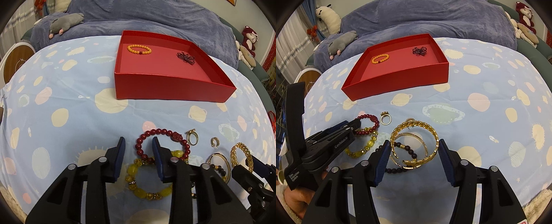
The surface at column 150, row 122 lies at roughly 14.4 cm from the camera.
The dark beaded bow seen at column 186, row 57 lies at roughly 26.1 cm from the camera.
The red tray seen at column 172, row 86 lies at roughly 14.2 cm from the camera.
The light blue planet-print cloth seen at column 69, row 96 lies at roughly 15.3 cm from the camera.
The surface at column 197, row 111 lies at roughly 16.5 cm from the camera.
